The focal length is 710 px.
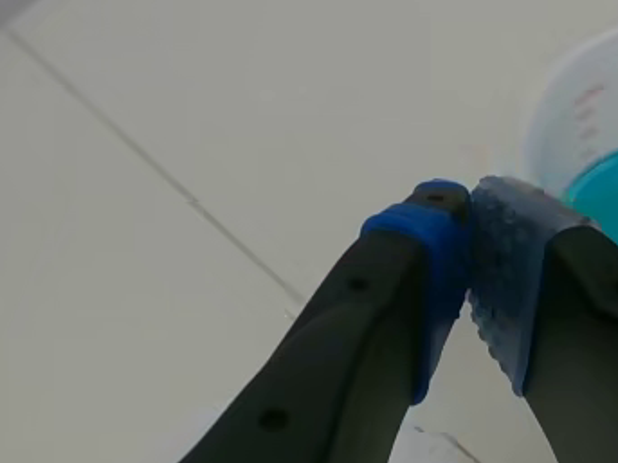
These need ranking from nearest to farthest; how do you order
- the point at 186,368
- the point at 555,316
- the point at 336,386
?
the point at 336,386, the point at 555,316, the point at 186,368

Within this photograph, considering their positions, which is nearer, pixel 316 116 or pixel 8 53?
pixel 316 116

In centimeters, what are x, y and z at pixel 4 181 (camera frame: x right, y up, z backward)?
(-15.2, 2.6, -37.8)

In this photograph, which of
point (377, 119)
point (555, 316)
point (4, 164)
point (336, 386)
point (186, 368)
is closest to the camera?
point (336, 386)

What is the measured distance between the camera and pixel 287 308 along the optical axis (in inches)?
11.49

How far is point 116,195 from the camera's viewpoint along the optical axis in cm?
35.0

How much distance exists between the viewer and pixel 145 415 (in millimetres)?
292

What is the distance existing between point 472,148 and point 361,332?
0.235 metres

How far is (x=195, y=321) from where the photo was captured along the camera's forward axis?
11.96 inches

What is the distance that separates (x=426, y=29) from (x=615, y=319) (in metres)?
0.285

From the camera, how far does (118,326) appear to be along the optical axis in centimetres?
31.6

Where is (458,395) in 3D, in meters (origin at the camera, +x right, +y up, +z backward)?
(0.054, -0.059, -0.252)

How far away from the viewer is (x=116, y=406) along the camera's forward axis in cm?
29.8

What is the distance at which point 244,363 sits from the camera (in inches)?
11.33

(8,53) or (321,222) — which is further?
(8,53)

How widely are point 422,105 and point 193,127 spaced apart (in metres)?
0.114

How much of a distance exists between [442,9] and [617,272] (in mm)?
283

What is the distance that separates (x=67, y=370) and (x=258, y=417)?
26.8 centimetres

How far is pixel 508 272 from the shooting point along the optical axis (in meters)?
0.102

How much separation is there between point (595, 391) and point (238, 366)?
219 mm

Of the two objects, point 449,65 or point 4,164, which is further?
point 4,164

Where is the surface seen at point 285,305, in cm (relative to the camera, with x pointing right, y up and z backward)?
(-0.9, -3.0, -29.3)

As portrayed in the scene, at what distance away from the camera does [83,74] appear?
397 mm
